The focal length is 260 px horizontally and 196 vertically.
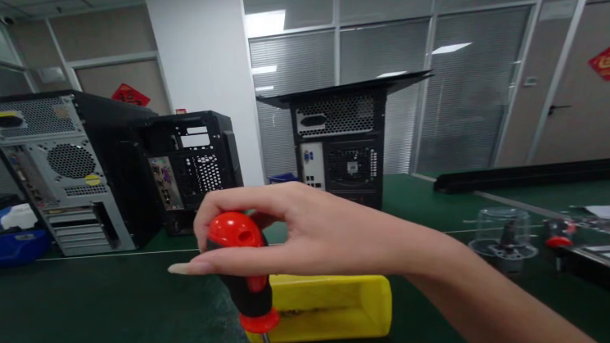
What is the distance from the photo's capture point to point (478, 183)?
35.52 inches

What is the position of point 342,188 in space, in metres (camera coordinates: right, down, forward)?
(0.073, 0.048, 0.561)

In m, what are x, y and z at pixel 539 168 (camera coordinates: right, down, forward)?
(0.691, 0.001, 0.952)

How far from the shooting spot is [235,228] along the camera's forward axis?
123 mm

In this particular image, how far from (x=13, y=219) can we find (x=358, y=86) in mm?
1135

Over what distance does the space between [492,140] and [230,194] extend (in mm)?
4953

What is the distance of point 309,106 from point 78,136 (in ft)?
1.420

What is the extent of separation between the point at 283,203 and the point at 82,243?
607 millimetres

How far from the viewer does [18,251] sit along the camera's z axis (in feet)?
1.331

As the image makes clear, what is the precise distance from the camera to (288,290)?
285 mm

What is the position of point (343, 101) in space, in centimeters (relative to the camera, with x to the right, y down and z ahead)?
(6.3, -16.7, 51.9)

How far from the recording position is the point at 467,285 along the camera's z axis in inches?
4.71

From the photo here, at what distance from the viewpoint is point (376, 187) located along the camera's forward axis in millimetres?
548

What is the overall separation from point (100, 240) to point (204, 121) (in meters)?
0.407

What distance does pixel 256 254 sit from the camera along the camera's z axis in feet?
0.348

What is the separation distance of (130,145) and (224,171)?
0.209 meters

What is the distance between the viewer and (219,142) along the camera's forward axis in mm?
506

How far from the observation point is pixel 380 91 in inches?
20.12
